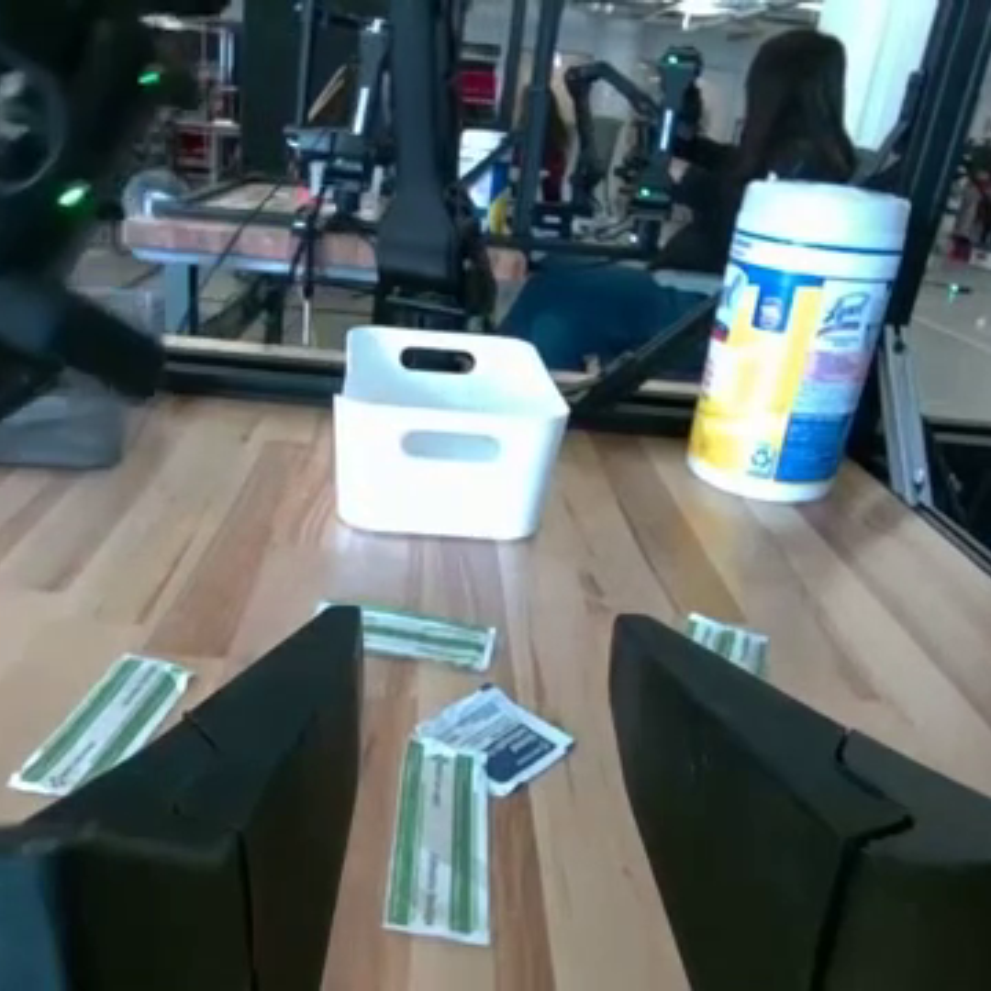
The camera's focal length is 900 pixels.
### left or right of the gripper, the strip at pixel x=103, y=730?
left

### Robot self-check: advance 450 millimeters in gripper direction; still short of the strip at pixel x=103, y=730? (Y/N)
N

